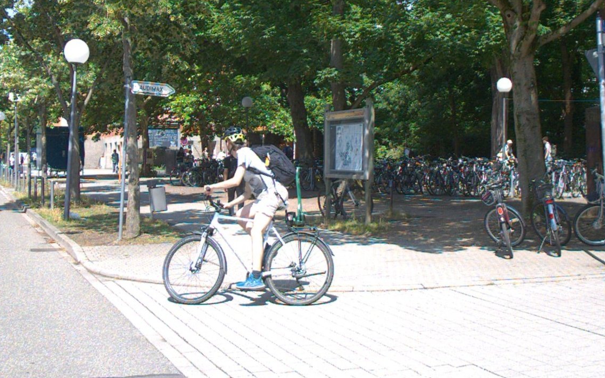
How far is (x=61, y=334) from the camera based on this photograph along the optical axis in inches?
293

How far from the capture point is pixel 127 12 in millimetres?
13913

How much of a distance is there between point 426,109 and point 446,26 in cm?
3108

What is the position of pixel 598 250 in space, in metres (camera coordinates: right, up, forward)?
(4.04, -0.80, 12.10)

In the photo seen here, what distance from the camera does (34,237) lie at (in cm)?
1671

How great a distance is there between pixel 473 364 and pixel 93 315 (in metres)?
3.78

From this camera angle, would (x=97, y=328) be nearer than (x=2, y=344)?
No

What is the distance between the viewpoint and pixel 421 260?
38.1ft

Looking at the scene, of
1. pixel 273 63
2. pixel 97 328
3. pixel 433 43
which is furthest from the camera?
pixel 273 63

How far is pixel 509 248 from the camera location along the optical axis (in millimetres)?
11828

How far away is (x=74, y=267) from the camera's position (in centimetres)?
1210

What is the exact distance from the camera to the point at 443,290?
932 centimetres

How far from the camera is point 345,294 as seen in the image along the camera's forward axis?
8593mm

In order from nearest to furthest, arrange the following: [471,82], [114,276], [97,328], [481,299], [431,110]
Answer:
[97,328]
[481,299]
[114,276]
[471,82]
[431,110]

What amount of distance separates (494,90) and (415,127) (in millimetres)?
14809

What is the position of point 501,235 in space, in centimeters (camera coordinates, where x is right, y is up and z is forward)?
(288, -64, 1278)

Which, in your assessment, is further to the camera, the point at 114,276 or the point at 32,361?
the point at 114,276

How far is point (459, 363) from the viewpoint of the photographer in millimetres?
6624

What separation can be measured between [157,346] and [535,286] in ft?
14.2

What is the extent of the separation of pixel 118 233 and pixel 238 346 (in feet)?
29.4

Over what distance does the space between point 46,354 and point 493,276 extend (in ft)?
17.4

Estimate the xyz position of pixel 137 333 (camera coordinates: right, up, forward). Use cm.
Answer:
(-146, -122, 757)
